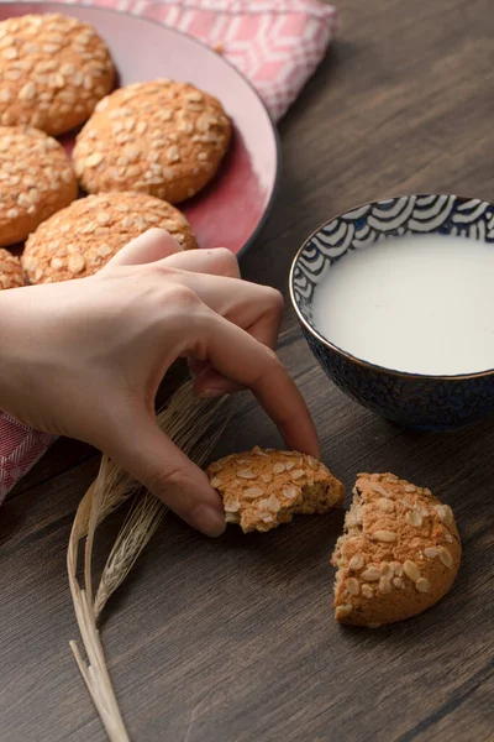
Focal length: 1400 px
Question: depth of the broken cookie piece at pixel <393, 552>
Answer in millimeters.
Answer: 592 mm

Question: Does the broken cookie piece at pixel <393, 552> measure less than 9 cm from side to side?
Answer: yes

